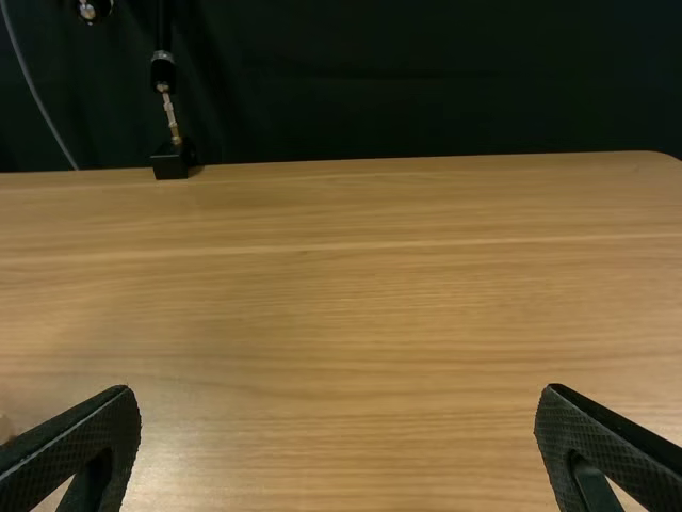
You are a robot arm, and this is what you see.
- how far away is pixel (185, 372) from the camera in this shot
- 29.2 centimetres
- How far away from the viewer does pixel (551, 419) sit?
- 8.8 centimetres
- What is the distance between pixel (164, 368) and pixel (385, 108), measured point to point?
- 53.7 centimetres
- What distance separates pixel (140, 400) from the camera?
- 27.4 centimetres
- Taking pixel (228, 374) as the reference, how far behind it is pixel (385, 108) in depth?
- 38.3 centimetres
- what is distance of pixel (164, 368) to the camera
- 29.6 centimetres
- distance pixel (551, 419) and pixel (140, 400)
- 26.3 centimetres
